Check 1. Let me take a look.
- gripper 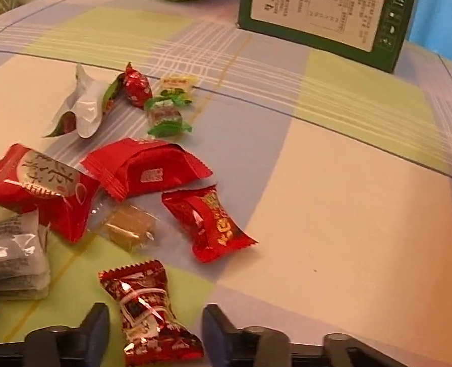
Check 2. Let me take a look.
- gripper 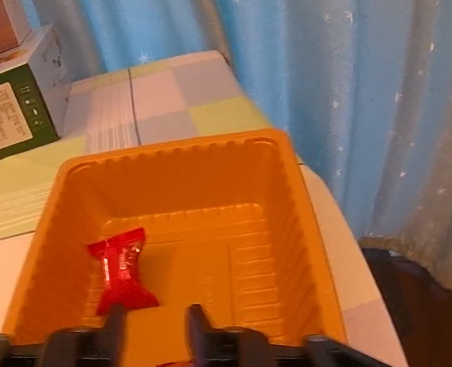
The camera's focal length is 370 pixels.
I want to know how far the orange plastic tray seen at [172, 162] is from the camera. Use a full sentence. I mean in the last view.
From the lens, the orange plastic tray seen at [172, 162] is about 34.7 cm away.
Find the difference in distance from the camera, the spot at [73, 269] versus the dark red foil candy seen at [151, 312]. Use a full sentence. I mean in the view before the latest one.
The spot at [73, 269] sits deeper in the scene than the dark red foil candy seen at [151, 312], by 2.7 cm.
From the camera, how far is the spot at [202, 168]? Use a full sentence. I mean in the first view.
The estimated depth of the spot at [202, 168] from the camera is 22.8 cm.
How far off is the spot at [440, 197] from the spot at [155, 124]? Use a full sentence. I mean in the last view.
Between the spot at [155, 124] and the spot at [440, 197], the distance is 86.3 cm.
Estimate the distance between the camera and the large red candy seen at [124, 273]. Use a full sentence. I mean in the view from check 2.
The large red candy seen at [124, 273] sits 28.1 cm from the camera.
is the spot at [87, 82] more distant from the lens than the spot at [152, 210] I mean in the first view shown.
yep
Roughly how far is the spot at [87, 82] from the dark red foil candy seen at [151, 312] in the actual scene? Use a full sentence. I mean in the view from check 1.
The distance from the spot at [87, 82] to the dark red foil candy seen at [151, 312] is 19.7 cm.
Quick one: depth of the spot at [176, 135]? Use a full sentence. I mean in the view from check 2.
Looking through the camera, the spot at [176, 135] is about 47.4 cm away.
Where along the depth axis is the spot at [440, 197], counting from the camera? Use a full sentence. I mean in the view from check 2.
Along the camera's viewing axis, the spot at [440, 197] is 97.1 cm out.
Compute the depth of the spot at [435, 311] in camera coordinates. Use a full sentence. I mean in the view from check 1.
The camera's distance to the spot at [435, 311] comes out to 18.9 cm.
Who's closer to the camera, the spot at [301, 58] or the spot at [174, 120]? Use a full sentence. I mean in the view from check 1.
Of the spot at [301, 58] and the spot at [174, 120], the one in front from the camera's view is the spot at [174, 120].
